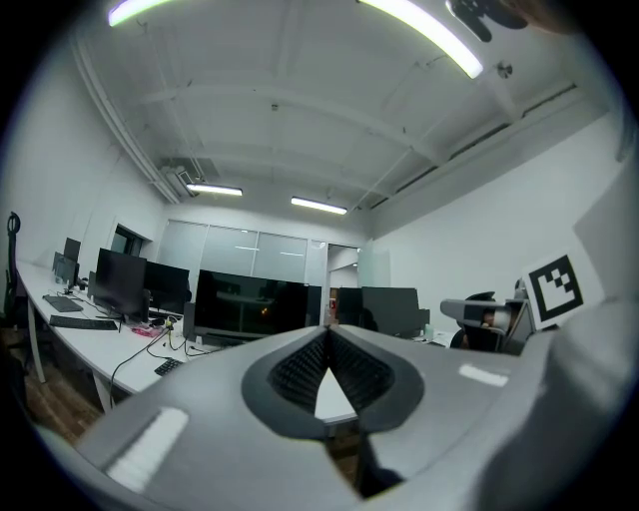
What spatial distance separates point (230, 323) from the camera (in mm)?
665

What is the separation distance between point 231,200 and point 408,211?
390.0 centimetres

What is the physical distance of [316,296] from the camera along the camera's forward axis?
1193mm

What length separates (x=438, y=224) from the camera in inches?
79.98

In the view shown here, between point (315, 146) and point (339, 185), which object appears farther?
point (339, 185)

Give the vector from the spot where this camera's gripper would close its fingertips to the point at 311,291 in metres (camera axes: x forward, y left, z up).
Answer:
(1.079, 0.092, -0.251)

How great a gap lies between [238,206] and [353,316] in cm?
334.0

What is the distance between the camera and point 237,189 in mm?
2433

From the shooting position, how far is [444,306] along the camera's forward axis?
188mm

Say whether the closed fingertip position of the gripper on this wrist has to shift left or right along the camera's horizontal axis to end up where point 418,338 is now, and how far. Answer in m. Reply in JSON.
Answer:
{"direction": "right", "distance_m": 0.820}

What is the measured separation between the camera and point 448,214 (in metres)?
1.864

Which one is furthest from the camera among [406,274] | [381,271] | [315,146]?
[381,271]

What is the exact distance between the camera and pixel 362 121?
1.573m

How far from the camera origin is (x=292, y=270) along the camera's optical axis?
3.180m

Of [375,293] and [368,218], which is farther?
[368,218]

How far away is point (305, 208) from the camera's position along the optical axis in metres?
3.574

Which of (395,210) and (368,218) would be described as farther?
(368,218)

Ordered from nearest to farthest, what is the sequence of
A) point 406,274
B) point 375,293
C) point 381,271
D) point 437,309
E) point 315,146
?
point 375,293 → point 437,309 → point 315,146 → point 406,274 → point 381,271

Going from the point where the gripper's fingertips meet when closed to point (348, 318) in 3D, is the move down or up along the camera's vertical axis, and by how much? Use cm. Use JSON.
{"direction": "down", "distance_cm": 49.3}

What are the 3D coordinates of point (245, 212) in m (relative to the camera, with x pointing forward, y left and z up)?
(3.143, 1.731, 0.959)

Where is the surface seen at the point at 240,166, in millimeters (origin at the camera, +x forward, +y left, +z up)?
(2760, 1759, 1910)

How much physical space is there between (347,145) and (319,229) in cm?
191.0

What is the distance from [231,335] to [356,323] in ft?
3.147

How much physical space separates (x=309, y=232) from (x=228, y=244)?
1.813 metres

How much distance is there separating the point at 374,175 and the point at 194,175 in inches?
156.99

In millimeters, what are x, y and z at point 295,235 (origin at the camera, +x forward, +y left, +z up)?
(3365, 599, 436)

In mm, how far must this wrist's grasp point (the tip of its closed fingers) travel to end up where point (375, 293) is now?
977
